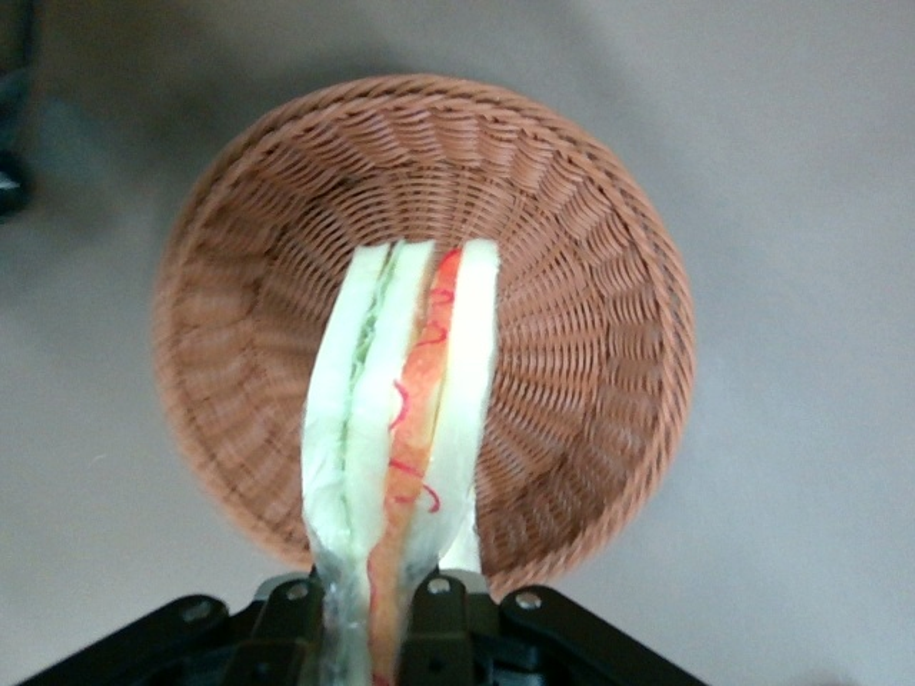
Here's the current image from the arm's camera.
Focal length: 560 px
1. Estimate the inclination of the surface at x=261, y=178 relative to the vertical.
roughly 32 deg
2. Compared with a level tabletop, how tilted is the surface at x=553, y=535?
roughly 66 deg
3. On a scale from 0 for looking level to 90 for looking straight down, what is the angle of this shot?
roughly 76 deg
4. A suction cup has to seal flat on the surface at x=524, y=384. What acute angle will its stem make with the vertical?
roughly 6 deg
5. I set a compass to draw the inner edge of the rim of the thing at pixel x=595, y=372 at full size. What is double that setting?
roughly 27 cm
